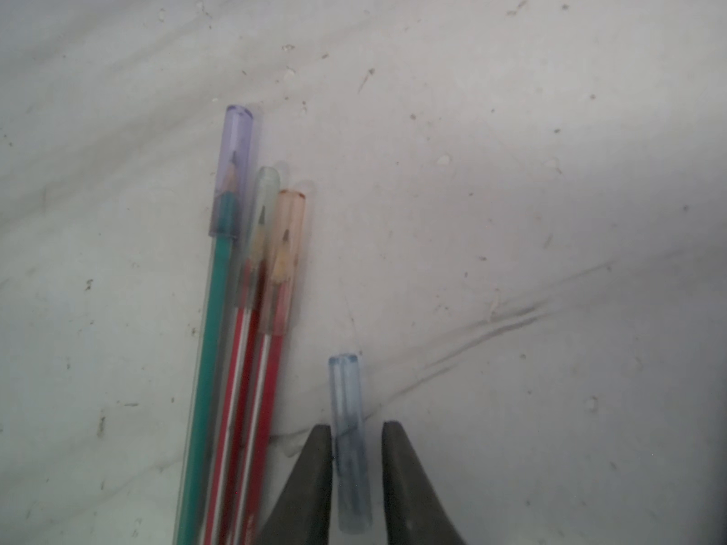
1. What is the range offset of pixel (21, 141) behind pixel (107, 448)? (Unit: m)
0.022 m
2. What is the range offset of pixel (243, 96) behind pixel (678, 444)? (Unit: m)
0.032 m
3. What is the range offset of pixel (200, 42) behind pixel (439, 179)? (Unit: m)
0.020 m
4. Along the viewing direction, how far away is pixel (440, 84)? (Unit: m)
0.111 m
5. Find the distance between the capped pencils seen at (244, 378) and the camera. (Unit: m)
0.106 m
